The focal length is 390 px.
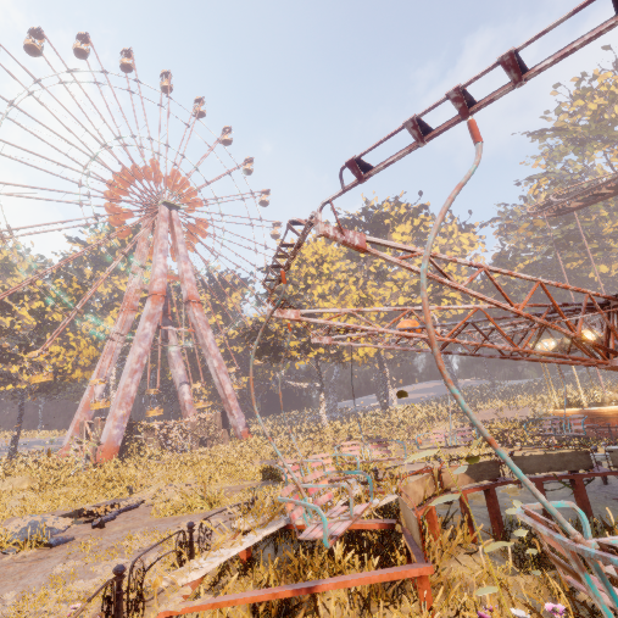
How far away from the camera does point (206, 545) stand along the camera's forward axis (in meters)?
6.89

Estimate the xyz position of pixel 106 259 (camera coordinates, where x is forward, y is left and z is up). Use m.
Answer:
(65.37, 35.43, 8.85)

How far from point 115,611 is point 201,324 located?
1477 inches

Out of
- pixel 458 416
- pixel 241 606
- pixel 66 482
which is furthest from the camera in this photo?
pixel 458 416

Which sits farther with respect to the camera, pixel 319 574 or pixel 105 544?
pixel 105 544

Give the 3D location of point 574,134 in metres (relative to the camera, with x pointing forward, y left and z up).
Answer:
(58.08, -38.01, 25.30)

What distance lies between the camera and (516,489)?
37.3 feet

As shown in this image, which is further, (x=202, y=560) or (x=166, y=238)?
(x=166, y=238)

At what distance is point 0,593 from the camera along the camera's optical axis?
23.0ft

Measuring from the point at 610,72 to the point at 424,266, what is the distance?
234ft

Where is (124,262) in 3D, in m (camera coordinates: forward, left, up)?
(69.54, 34.17, 8.71)

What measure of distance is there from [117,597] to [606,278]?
3073 inches

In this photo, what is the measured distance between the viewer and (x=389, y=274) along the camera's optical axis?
47.0 m

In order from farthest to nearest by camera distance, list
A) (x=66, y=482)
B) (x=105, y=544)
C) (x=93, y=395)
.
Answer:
(x=93, y=395) → (x=66, y=482) → (x=105, y=544)

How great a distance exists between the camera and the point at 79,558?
7666mm

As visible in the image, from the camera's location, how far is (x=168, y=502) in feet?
44.3

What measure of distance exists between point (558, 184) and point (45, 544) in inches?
2828

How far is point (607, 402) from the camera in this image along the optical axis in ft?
68.4

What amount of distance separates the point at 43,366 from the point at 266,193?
3992 centimetres

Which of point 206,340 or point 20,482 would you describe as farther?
point 206,340

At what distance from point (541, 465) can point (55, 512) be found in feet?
54.5

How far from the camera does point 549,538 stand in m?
2.15

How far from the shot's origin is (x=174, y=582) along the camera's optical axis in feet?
13.4
